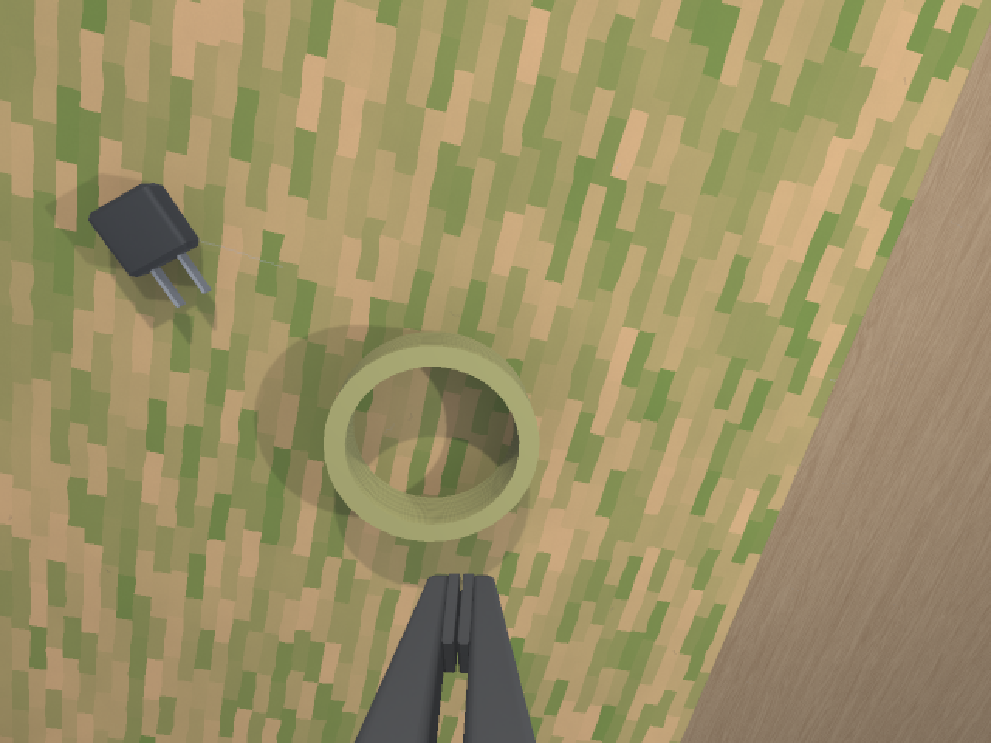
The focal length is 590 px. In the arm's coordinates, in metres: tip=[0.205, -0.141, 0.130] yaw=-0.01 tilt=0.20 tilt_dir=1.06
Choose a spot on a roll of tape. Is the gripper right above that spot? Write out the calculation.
Roll of tape: pixel (431, 510)
Where the gripper would land: (455, 367)
Gap right in the picture: about -0.014 m
Gap up in the picture: about -0.067 m
Picture right, in the arm's axes = (cos(yaw), sin(yaw)) = (cos(-0.01), sin(-0.01)) = (1.000, -0.010)
Picture up, in the arm's axes = (-sin(yaw), cos(yaw)) = (0.010, 1.000)
Move = gap right * picture right + gap up * picture up = -0.014 * (1.000, -0.010) + (-0.067) * (0.010, 1.000) = (-0.015, -0.067) m
Target = tip + move = (0.205, -0.141) + (-0.015, -0.067) = (0.190, -0.208) m
Distance to move = sqrt((-0.015)^2 + (-0.067)^2) = 0.069 m
Lined up (within 0.02 m)? 0.069 >= 0.02, so no
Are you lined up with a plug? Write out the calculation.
Plug: pixel (149, 236)
Where the gripper would land: (455, 367)
Gap right in the picture: about -0.119 m
Gap up in the picture: about 0.063 m
Picture right, in the arm's axes = (cos(yaw), sin(yaw)) = (cos(-0.01), sin(-0.01)) = (1.000, -0.010)
Picture up, in the arm's axes = (-sin(yaw), cos(yaw)) = (0.010, 1.000)
Move = gap right * picture right + gap up * picture up = -0.119 * (1.000, -0.010) + 0.063 * (0.010, 1.000) = (-0.118, 0.064) m
Target = tip + move = (0.205, -0.141) + (-0.118, 0.064) = (0.087, -0.077) m
Distance to move = sqrt((-0.118)^2 + 0.064^2) = 0.134 m
Lined up (within 0.02 m)? 0.134 >= 0.02, so no
